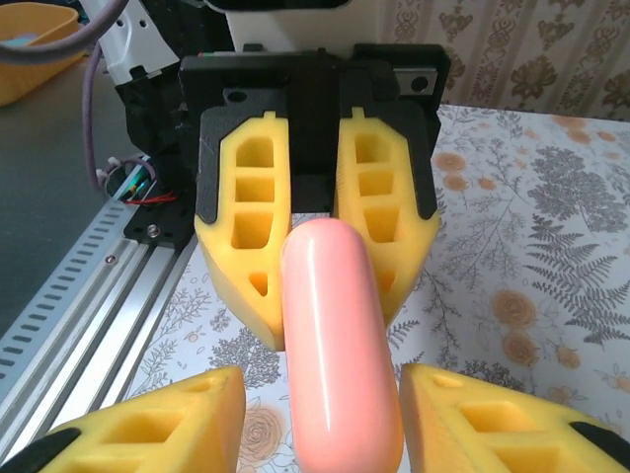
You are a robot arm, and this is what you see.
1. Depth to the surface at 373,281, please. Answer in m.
0.080 m.
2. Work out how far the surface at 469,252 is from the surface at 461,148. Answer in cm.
18.2 cm.
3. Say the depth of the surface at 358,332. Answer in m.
0.072 m.
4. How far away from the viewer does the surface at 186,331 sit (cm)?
34.5 cm.
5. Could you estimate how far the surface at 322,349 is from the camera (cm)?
7.1 cm.
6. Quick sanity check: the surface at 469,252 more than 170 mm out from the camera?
Yes.
